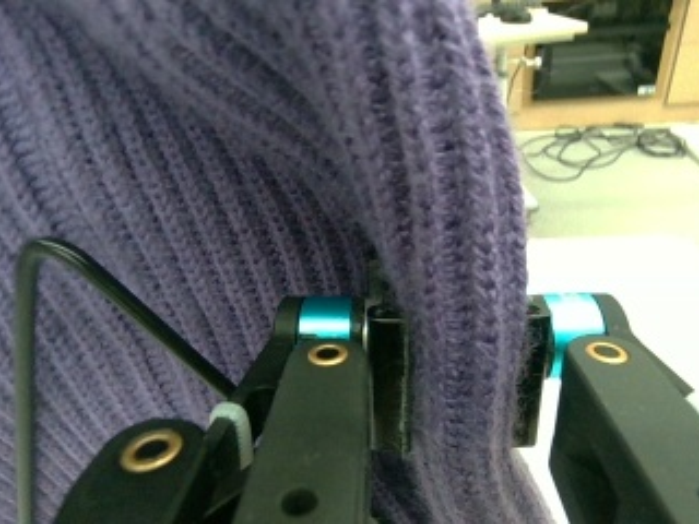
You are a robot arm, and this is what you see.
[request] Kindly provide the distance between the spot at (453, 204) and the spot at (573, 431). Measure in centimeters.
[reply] approximately 3.8 centimeters
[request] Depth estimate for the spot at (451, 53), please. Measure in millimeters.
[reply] approximately 64 millimeters
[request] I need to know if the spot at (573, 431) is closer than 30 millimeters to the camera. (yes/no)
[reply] no
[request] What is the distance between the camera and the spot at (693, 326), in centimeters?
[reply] approximately 30.1 centimeters
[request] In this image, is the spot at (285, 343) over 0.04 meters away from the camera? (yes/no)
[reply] yes
